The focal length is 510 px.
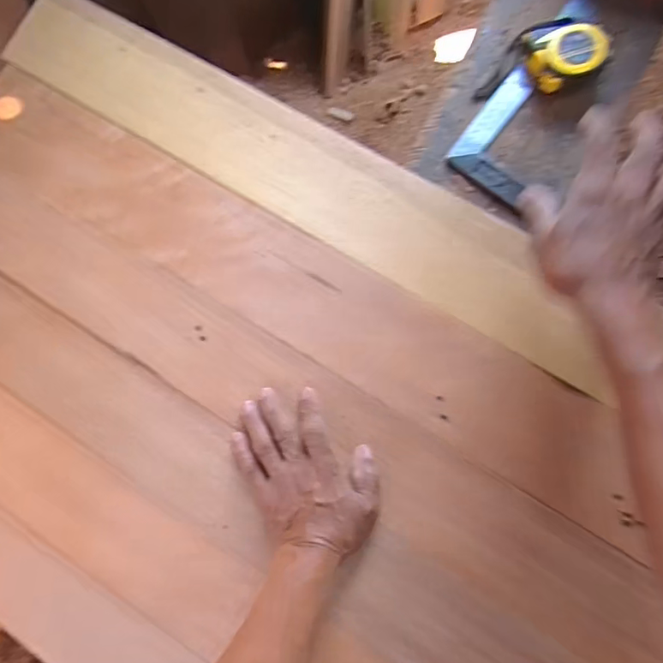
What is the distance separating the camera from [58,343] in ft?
1.897

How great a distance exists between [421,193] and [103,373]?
0.399 metres

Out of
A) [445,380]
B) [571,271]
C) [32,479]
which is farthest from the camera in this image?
[32,479]

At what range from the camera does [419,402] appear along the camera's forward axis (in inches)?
20.62

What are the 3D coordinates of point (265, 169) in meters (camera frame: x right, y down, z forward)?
(-0.072, -0.178, 0.563)

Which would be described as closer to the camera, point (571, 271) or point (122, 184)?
point (571, 271)

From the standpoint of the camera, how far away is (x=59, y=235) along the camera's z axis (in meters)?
0.589

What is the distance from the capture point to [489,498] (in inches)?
19.59

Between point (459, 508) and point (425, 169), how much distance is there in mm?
358

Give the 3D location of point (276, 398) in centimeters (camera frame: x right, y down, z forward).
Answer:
(-5.7, 7.0, 53.2)

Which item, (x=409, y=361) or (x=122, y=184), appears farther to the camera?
(x=122, y=184)

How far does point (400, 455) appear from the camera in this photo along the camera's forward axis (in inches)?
20.55

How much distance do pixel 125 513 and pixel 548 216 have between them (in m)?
0.517

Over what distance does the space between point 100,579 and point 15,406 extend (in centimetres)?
21.5

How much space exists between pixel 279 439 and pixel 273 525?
0.082m

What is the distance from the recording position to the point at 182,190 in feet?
1.900

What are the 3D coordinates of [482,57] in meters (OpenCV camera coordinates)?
(0.165, -0.298, 0.558)

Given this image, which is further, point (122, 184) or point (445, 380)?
point (122, 184)

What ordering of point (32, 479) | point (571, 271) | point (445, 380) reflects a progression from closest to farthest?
point (571, 271), point (445, 380), point (32, 479)

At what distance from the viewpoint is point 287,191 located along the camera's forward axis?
56.2cm

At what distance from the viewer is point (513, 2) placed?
1.825 feet

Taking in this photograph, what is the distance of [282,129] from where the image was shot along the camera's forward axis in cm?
56.6

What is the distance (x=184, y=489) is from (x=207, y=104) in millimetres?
428
